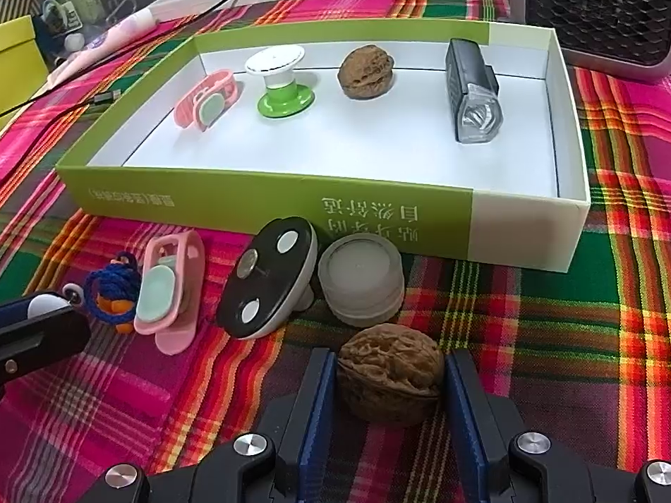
Q1. Given a maximum jaw aperture of 12 mm, is the walnut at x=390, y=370 too wide to be grasped between the jaws? Format: JSON
A1. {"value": true}

Q2. Tell me: right or left, which way does the pink clip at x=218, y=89 have to move to be centred across the width of the photo? Format: JSON
A2. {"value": "right"}

Q3. Which 3D move takes the walnut at x=390, y=370 to the pink clip at x=218, y=89, stated as camera left/right, up/down and forward/back distances? (in millimeters) Count right and down and forward as positive. Format: JSON
A3. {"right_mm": -102, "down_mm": -128, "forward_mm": 125}

